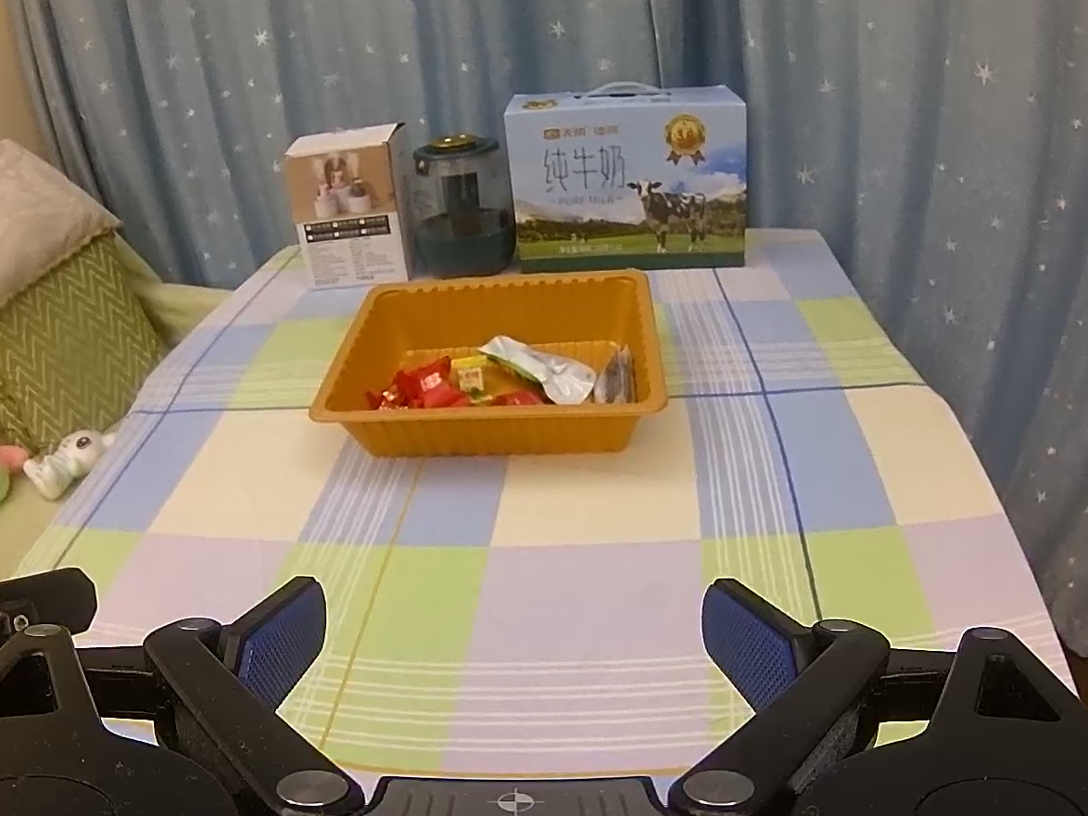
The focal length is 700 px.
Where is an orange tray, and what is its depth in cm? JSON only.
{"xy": [580, 318], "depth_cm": 66.3}
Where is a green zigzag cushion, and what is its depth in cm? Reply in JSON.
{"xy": [70, 347], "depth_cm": 119.3}
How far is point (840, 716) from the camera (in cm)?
6.8
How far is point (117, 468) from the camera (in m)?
0.598
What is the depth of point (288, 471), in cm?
57.0
